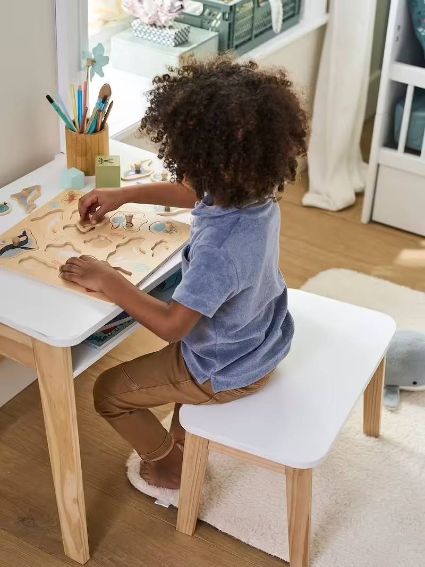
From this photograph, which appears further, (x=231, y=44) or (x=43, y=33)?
(x=231, y=44)

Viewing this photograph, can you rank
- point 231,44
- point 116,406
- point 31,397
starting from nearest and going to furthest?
point 116,406
point 31,397
point 231,44

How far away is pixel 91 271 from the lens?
1.26m

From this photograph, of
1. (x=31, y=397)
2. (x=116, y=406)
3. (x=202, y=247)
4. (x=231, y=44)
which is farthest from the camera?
(x=231, y=44)

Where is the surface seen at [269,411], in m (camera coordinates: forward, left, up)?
(1.33, -0.10, -0.23)

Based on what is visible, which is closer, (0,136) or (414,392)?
(0,136)

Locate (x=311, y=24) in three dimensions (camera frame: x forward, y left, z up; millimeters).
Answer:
(2672, -353, 924)

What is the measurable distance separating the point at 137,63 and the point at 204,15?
0.98 ft

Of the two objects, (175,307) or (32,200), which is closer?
(175,307)

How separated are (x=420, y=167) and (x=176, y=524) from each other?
58.6 inches

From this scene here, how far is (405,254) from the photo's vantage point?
250 centimetres

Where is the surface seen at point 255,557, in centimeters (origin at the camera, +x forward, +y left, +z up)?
(152, -9, -56)

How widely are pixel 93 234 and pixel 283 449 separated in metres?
0.53

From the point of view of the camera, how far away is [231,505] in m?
1.62

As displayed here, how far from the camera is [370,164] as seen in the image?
259 cm

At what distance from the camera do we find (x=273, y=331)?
54.7 inches

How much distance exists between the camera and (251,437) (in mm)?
1283

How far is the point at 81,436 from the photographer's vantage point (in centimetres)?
179

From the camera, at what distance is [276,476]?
5.56 ft

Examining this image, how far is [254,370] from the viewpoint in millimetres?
1351

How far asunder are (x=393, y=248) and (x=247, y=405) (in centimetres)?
135

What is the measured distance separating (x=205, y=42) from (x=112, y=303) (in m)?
1.39

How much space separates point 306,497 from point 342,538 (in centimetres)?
28
